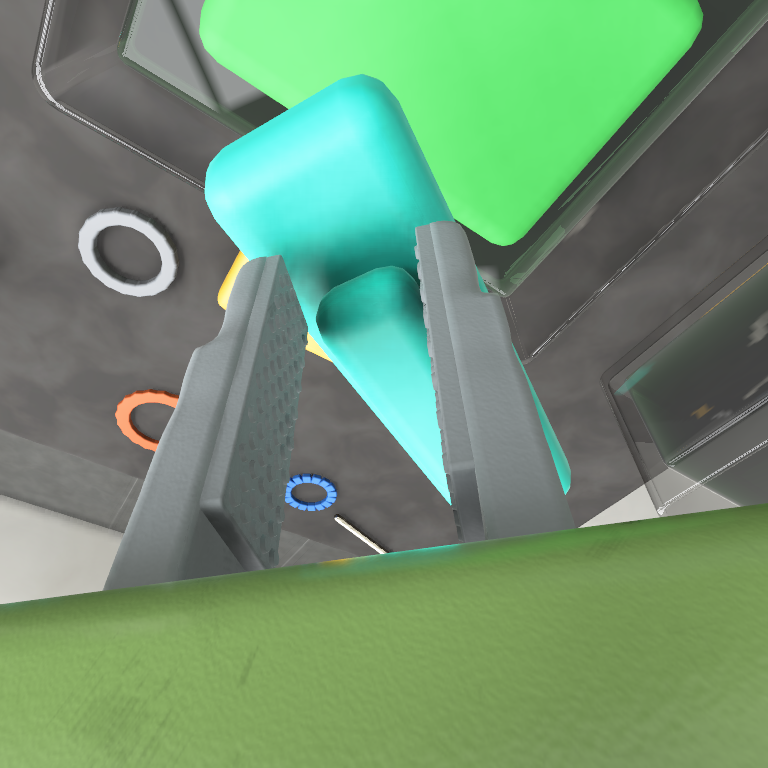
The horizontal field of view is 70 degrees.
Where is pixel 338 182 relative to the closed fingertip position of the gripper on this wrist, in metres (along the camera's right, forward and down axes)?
(-0.004, -0.019, -0.012)

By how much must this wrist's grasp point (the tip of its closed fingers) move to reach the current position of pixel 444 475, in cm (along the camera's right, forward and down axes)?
(2.6, 3.6, 6.3)

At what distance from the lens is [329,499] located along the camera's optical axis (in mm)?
535

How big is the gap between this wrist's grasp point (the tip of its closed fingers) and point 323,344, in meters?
0.031

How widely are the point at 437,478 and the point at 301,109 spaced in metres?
0.115

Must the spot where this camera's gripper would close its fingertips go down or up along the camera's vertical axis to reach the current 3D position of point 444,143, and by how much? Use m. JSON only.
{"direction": "up", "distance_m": 0.076}

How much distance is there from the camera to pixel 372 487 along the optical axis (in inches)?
20.91

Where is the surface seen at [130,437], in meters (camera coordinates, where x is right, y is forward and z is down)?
(-0.220, 0.479, 0.046)

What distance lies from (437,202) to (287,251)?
39mm

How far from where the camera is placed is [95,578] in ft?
5.759

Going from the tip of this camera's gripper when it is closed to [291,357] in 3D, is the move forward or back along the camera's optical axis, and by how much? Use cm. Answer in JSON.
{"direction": "back", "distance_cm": 2.3}

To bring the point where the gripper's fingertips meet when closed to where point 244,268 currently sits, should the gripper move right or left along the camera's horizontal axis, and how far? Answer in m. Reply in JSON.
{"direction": "left", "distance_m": 0.025}

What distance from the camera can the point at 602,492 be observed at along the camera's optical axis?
1.758ft

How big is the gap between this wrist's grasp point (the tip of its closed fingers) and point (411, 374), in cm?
3.4

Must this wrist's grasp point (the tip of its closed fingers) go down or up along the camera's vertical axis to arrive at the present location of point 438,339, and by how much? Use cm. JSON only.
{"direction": "down", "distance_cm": 2.6}

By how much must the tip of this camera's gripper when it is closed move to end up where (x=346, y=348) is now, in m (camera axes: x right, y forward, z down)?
(-0.003, -0.006, 0.025)

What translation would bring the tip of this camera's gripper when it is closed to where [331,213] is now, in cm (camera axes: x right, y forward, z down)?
(-0.6, -1.3, -0.6)

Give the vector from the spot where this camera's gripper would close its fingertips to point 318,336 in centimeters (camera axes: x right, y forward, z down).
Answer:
(-1.2, 1.6, 2.0)

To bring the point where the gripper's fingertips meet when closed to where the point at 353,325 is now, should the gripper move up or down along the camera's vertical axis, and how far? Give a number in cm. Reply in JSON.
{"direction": "down", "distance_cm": 2.0}
